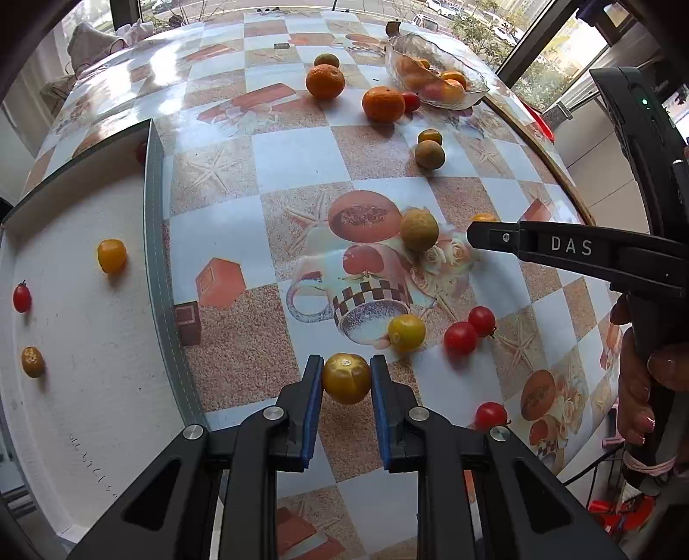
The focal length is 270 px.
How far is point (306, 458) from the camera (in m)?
0.06
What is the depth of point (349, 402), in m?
0.11
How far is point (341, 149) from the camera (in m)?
0.19
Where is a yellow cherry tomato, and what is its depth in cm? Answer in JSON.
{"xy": [347, 379], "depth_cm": 10.5}
